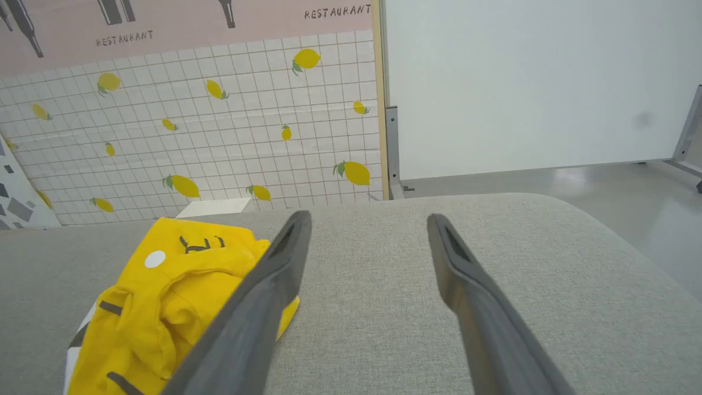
Question: How far does the camera sit from the point at 61,336? Reply in plain English.
Answer: The photo places the point at 61,336 at a depth of 27.7 cm.

Question: How far does the camera sit from the point at 90,111? Reply in plain English.
Answer: The photo places the point at 90,111 at a depth of 87.3 cm.

Question: How far does the camera sit from the point at 381,340? Reply in plain English.
Answer: The photo places the point at 381,340 at a depth of 24.0 cm.

Question: How far does the camera sit from the point at 121,36? Reply in plain English.
Answer: The photo places the point at 121,36 at a depth of 77.0 cm.

Question: How far does the camera sit from the point at 318,237? Reply in plain English.
Answer: The photo places the point at 318,237 at a depth of 38.1 cm.

Question: How far does the camera sit from the point at 583,323? Reply in plain English.
Answer: The photo places the point at 583,323 at a depth of 25.1 cm.

Question: Report the depth value at the point at 95,199. Reply in plain English.
Answer: From the lens, the point at 95,199 is about 103.0 cm away.

